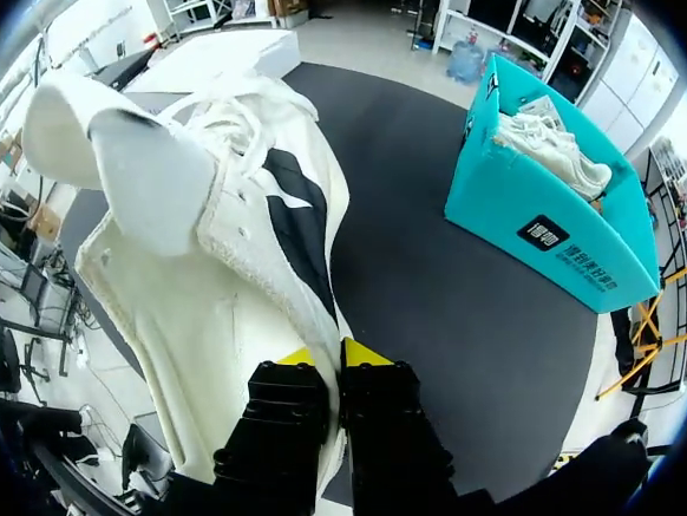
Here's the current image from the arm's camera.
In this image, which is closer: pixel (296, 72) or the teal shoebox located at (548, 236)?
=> the teal shoebox located at (548, 236)
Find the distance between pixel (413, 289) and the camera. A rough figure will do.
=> about 12 in
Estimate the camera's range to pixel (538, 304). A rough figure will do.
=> about 11 in
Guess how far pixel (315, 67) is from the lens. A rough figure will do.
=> about 18 in
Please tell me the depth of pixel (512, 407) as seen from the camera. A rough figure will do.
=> about 9 in
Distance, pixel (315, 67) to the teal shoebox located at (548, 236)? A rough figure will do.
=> about 22 in
